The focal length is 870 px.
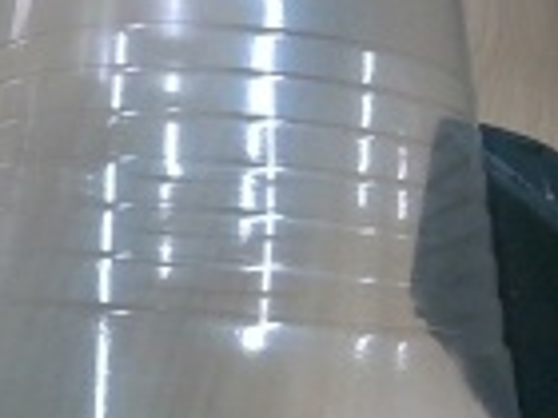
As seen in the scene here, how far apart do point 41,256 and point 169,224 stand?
0.011 metres

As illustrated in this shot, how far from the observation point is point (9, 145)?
0.252 ft

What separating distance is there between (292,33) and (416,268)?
0.075 ft

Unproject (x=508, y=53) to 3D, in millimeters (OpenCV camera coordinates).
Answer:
(75, -53, 313)

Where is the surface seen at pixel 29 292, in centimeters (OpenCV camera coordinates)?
(-2.1, 0.7, 7.1)

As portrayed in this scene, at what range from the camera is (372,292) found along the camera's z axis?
7.5 cm

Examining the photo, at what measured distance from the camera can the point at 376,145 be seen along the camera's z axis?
7.8cm

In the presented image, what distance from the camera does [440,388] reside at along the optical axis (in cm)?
7.6

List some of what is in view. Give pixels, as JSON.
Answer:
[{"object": "clear plastic cup", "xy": [209, 169]}]

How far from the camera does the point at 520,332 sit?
0.085 meters

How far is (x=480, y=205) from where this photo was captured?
0.083 metres

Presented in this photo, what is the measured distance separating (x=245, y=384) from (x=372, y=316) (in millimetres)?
12

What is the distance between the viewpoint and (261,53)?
7.7cm

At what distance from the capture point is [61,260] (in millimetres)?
71
